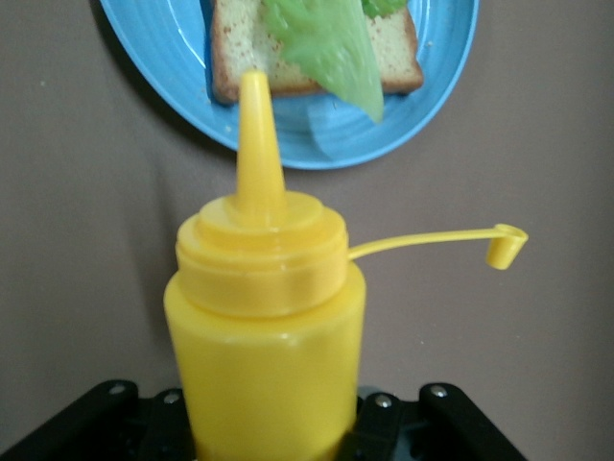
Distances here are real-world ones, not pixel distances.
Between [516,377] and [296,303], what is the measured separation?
0.965 feet

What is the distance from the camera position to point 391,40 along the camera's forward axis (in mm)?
202

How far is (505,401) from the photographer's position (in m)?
0.29

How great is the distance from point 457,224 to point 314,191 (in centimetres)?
10.9

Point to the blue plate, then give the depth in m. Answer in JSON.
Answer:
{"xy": [145, 67], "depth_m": 0.164}

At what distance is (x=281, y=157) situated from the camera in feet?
0.63

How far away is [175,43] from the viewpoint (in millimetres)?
182

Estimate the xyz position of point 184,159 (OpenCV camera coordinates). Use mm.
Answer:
(-67, -39, 198)

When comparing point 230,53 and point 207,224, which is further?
point 230,53

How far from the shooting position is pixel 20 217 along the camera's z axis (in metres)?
0.18

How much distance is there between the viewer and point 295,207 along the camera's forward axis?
8.8 cm

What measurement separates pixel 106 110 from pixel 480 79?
0.764 feet

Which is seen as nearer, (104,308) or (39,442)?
(39,442)

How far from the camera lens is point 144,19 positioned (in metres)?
0.17

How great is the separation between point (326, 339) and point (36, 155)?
176 mm

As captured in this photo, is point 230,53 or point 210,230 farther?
point 230,53

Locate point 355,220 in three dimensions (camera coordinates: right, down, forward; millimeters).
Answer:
(29, -7, 234)

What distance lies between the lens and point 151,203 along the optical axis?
0.20m
